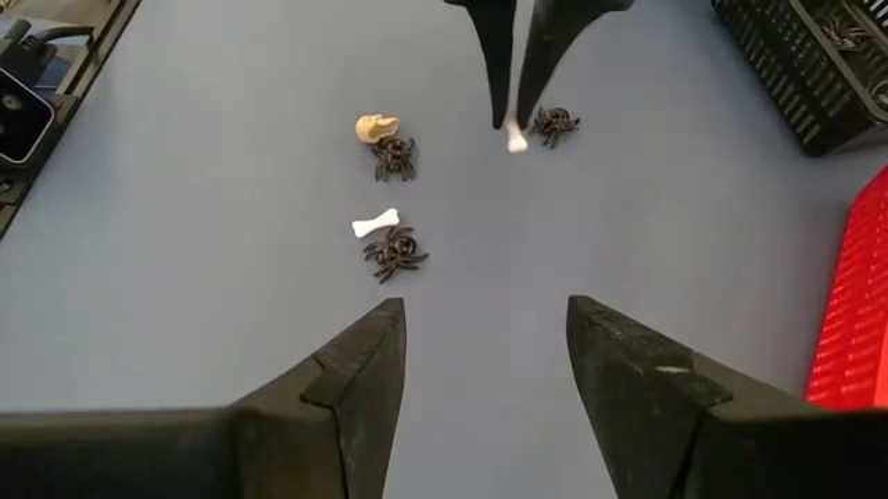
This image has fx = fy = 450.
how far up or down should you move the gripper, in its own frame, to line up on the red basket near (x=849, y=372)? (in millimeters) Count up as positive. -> -52
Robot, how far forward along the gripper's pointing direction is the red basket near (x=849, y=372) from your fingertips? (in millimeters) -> 52
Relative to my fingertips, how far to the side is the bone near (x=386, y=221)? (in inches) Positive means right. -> -1.6
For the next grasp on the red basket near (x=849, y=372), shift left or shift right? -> right
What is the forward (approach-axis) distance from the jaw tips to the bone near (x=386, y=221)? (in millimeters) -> 138
